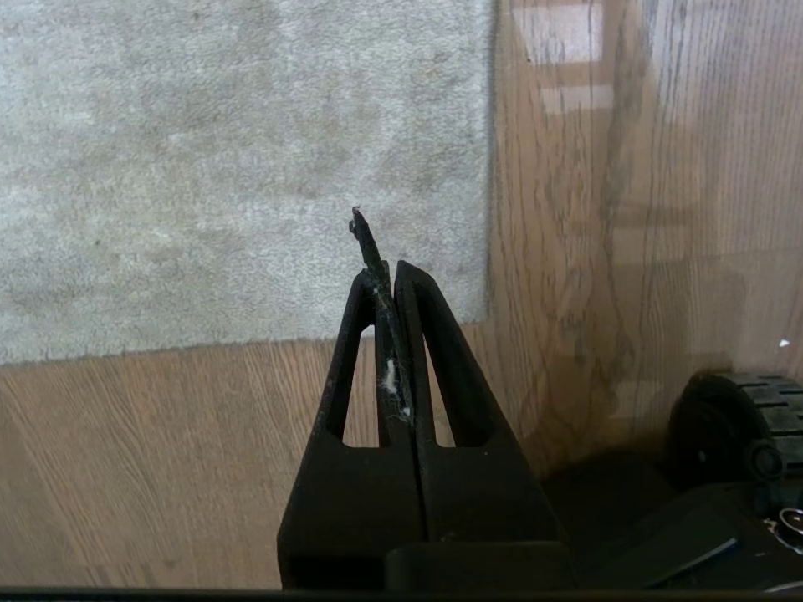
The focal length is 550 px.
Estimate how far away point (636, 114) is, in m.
0.431
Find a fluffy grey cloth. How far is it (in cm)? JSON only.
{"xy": [98, 161], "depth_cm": 44.5}
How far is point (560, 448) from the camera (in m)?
0.564
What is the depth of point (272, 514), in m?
0.605
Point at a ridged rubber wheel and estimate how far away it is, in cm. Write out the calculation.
Pixel: (744, 415)
Endpoints: (752, 375), (758, 469)
Size in the image = sqrt((758 - 752)**2 + (469 - 375)**2) = 94 px
Physical size ~ 7.9 cm
Depth = focal length * physical size / size in the image = 550 * 7.9 / 94 = 46.2 cm
